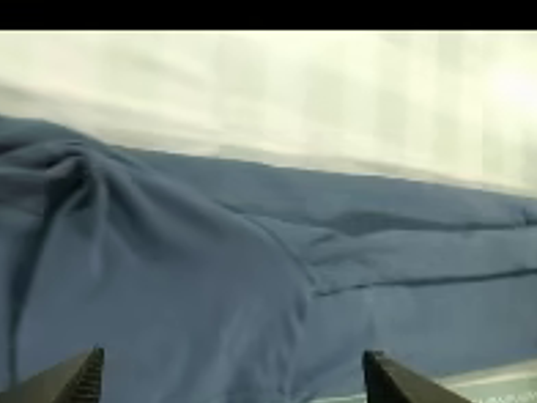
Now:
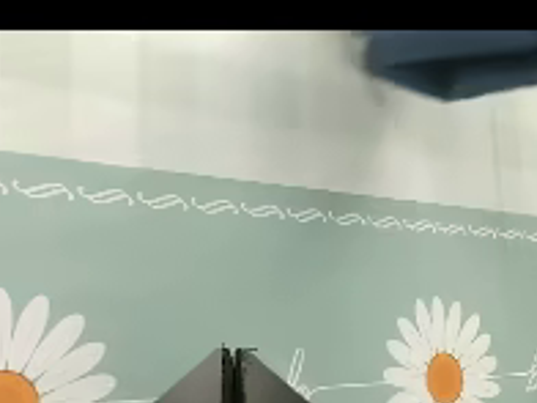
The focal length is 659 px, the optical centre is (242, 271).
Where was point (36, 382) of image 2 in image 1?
out of view
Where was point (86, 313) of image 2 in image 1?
out of view
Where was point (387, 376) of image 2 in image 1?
out of view
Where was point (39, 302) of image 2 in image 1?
out of view
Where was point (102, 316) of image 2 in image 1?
out of view
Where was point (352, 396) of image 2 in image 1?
out of view
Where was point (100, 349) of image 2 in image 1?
out of view
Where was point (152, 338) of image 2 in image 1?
out of view
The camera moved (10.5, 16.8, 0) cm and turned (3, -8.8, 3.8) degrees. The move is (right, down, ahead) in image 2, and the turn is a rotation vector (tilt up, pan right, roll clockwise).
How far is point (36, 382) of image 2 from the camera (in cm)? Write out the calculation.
Same point in image 1: out of view, so can't triangulate
Depth ~ 33.6 cm
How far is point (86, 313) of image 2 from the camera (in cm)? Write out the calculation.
Same point in image 1: out of view, so can't triangulate
Depth ~ 35.5 cm
